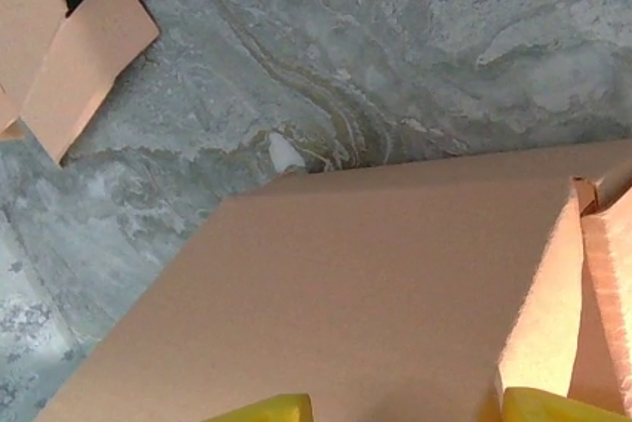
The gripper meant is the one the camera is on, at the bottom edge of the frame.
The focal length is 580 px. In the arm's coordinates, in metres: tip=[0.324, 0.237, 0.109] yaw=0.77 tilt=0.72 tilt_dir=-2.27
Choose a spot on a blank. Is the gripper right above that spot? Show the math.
Blank: at (30, 21)
Where the gripper would land: (408, 418)
Offset right in the image ≈ -0.320 m
Offset up in the image ≈ 0.015 m
Image right, in the arm's axes = (cos(yaw), sin(yaw)) = (cos(0.77), sin(0.77)) = (0.718, 0.696)
Image up, in the arm's axes = (-sin(yaw), cos(yaw)) = (-0.696, 0.718)
Move = offset right · image right + offset up · image up = -0.320 · (0.718, 0.696) + 0.015 · (-0.696, 0.718) = (-0.240, -0.212) m
Goal = tip + move = (0.324, 0.237) + (-0.240, -0.212) = (0.084, 0.025) m
Length of the move = √((-0.240)² + (-0.212)²) = 0.320 m
Lined up (within 0.02 m)? 0.320 ≥ 0.02, so no
